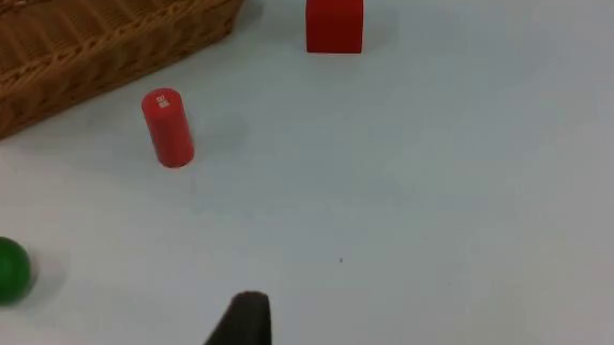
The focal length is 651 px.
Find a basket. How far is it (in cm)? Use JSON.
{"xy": [86, 3], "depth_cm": 63.9}
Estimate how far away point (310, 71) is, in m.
0.576
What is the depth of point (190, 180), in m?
0.498
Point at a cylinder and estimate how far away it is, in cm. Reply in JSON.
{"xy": [167, 126], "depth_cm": 47.0}
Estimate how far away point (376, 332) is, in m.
0.415
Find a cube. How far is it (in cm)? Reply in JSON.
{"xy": [334, 14], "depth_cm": 55.3}
